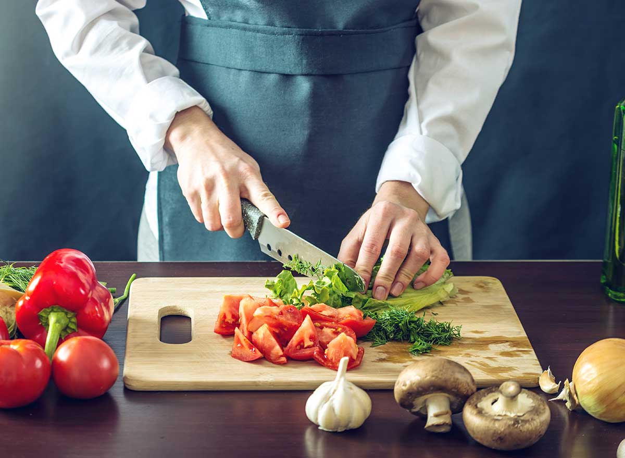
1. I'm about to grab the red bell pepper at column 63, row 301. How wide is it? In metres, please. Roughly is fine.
0.09 m
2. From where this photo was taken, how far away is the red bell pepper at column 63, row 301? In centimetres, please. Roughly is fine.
114 cm
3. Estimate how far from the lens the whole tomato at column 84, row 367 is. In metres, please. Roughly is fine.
1.07 m
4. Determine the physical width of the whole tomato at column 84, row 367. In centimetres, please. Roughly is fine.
6 cm
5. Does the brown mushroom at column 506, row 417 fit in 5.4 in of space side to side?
Yes
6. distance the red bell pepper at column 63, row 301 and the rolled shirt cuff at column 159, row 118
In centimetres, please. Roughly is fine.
32 cm
